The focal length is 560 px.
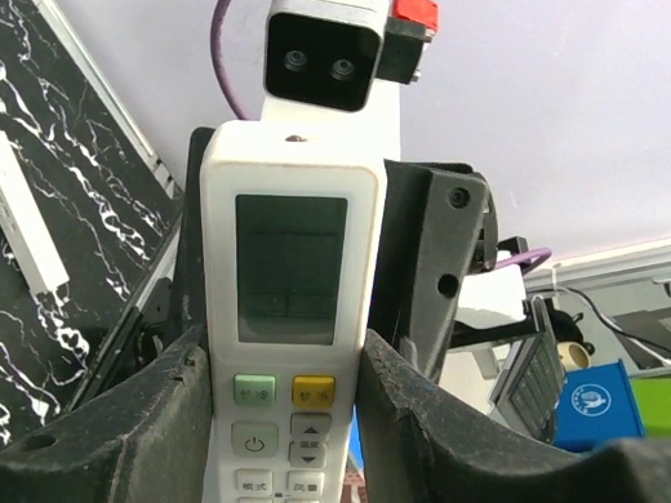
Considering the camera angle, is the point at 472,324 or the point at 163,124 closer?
the point at 472,324

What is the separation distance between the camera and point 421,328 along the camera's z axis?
0.186 m

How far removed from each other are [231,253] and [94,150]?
0.601 meters

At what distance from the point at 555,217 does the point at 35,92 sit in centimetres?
67.2

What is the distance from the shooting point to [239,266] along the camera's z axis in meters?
0.112

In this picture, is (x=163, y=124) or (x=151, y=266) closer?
(x=151, y=266)

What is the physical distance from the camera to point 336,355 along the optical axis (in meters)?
0.127

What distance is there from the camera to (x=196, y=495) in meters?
0.109

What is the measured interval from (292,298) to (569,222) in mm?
758

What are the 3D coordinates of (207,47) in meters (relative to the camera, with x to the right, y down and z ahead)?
(-0.160, -0.254, 0.688)

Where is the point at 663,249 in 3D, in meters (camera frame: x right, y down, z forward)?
(0.444, -0.002, 0.788)

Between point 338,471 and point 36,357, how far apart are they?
1.474ft

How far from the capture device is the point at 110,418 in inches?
3.07

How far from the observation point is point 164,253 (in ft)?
2.349

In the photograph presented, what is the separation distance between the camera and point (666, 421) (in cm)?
233.5

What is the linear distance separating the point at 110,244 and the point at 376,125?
1.586 feet

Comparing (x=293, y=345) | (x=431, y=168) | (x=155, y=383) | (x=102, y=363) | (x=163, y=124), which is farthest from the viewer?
(x=163, y=124)

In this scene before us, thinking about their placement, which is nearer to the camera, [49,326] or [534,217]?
[49,326]

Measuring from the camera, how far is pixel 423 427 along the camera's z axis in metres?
0.077

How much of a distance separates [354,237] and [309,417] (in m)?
0.052

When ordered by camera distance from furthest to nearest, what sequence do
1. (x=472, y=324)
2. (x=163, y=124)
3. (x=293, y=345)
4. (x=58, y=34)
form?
(x=163, y=124), (x=58, y=34), (x=472, y=324), (x=293, y=345)

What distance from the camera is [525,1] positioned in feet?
2.010

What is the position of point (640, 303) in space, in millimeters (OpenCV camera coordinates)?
(432, 75, 822)
